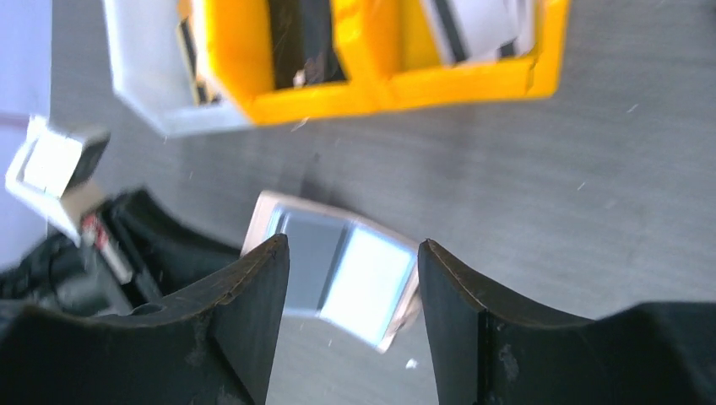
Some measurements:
the surface at (x=565, y=161) range from camera: 10.0 in
the surface at (x=680, y=181) z distance from camera: 9.0 in
farther item, the surface at (x=29, y=24) vs the surface at (x=641, y=238): the surface at (x=29, y=24)
